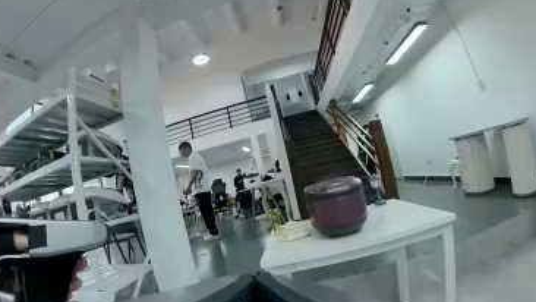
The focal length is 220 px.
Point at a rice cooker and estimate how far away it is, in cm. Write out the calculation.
Location: (336, 205)
Opposite edges: (307, 213), (365, 201)
Apparent size = sqrt((365 - 307)**2 + (213 - 201)**2) = 59 px
True size ~ 24.4 cm
Depth = focal length * true size / apparent size = 220 * 24.4 / 59 = 91.0 cm
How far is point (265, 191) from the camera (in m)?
3.301
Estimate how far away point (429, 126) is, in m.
3.428
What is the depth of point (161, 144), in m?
1.644
